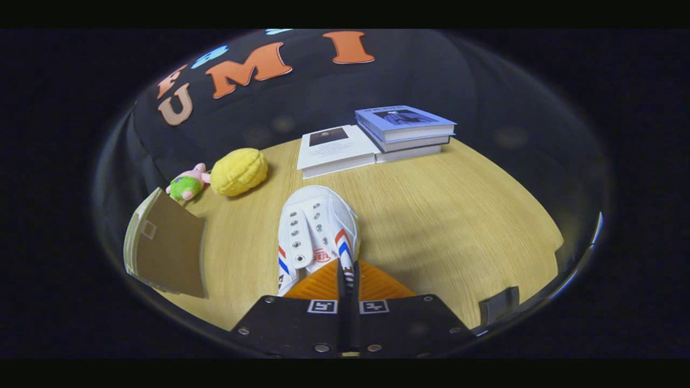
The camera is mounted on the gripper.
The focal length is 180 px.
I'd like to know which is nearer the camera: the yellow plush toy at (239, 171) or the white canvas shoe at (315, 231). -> the white canvas shoe
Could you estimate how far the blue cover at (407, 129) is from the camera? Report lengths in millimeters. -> 287 mm
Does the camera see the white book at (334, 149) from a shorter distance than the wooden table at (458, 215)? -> nope
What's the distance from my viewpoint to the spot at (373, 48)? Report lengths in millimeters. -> 406 mm
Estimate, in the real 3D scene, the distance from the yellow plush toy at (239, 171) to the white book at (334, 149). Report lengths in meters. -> 0.209 m
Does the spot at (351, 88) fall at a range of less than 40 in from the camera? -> yep
